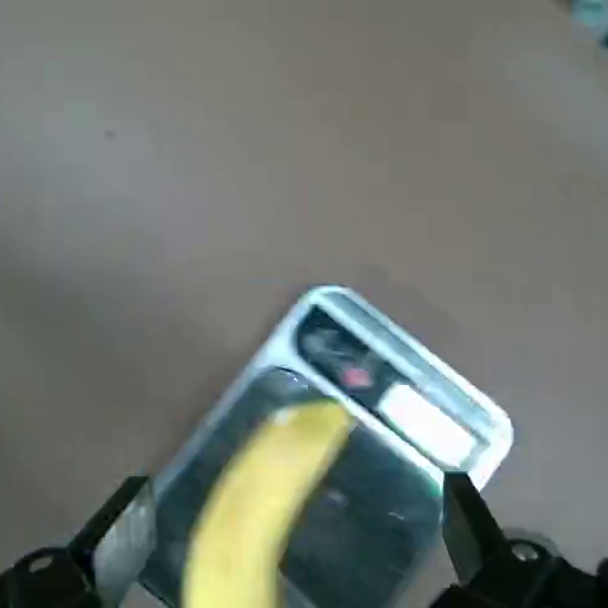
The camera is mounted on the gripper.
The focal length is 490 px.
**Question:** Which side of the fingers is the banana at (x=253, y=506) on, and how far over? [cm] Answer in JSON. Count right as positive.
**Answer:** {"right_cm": -3.4}

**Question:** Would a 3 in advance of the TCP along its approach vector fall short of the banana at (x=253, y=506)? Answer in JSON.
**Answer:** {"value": true}

